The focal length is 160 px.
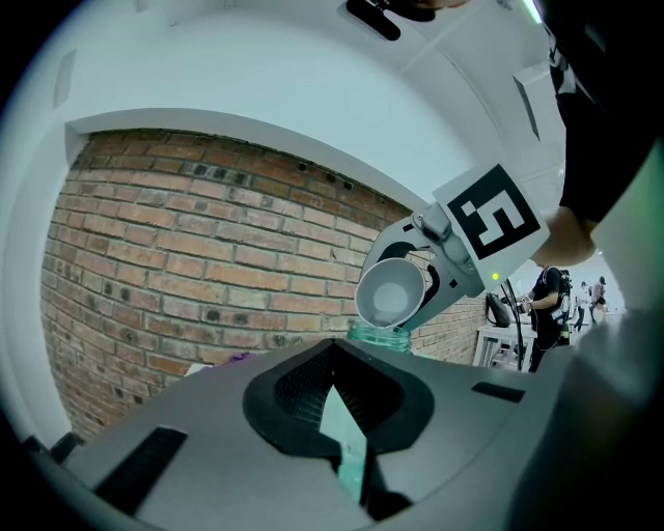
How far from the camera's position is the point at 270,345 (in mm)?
412

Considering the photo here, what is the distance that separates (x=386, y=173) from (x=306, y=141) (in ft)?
0.930

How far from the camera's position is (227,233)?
39.1 centimetres

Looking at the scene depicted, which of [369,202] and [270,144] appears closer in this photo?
[270,144]

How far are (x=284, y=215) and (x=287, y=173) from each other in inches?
6.12

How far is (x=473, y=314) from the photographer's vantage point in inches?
43.73

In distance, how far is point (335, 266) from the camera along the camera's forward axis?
0.530m

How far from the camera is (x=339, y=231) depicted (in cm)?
54.9

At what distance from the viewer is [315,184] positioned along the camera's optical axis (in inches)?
20.67

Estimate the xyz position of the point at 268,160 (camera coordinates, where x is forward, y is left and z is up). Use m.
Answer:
(0.454, 0.211, 0.353)

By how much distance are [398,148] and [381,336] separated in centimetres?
74.1

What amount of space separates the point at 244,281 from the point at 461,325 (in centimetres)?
142.7

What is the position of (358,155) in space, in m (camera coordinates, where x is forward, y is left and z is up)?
(0.437, -0.088, 0.348)

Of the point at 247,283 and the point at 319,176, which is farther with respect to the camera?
the point at 319,176

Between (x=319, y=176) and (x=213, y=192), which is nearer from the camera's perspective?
(x=213, y=192)

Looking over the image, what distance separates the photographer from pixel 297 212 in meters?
0.486

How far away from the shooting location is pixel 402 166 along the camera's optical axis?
1.760ft

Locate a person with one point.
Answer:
[549,302]
